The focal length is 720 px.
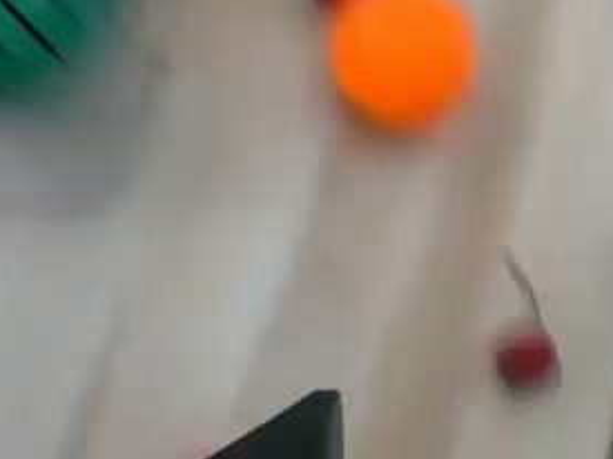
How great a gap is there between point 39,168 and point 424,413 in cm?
15.3

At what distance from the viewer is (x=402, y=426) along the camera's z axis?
0.249 meters

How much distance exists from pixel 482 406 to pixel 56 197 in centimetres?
16.2

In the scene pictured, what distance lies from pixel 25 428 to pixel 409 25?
178mm

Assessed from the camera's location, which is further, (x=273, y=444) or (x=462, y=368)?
(x=462, y=368)

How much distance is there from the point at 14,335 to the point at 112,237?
0.140 feet

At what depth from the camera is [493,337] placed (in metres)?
0.261

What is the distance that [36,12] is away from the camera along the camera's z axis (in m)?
0.206

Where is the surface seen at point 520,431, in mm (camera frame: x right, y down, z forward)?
(79, 75, 254)

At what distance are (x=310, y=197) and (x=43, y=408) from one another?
0.365ft

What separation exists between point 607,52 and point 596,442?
164mm

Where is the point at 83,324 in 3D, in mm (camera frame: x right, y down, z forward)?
(-70, 31, 245)

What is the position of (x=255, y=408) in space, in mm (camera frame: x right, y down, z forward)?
(-17, 61, 245)

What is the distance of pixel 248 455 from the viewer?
8.2 centimetres

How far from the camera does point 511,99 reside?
28.7cm

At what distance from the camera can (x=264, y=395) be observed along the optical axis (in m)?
0.246

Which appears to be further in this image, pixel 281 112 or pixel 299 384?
pixel 281 112

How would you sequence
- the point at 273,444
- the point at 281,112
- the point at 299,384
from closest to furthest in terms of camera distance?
the point at 273,444
the point at 299,384
the point at 281,112

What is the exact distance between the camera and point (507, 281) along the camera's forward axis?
26.7cm

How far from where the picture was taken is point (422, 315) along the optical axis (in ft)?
0.853

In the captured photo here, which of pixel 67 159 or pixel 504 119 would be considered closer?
pixel 67 159

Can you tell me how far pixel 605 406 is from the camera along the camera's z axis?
10.25 inches

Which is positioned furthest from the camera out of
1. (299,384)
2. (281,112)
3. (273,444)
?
(281,112)
